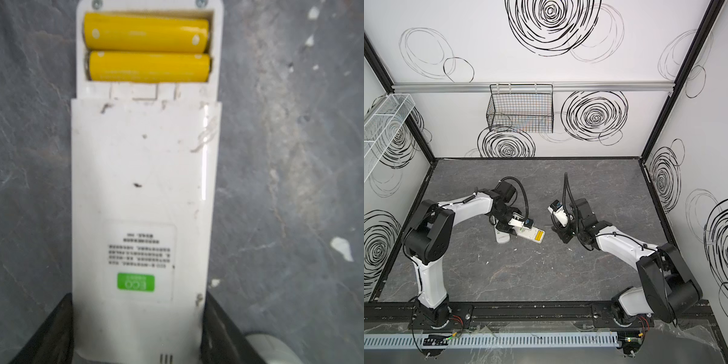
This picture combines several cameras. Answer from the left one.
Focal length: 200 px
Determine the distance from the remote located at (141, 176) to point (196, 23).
approx. 0.052 metres

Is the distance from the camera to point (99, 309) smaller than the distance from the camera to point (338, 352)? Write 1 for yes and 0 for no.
1

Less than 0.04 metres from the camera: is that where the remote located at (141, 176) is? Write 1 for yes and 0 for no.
0

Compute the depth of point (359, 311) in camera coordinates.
approx. 0.105 metres

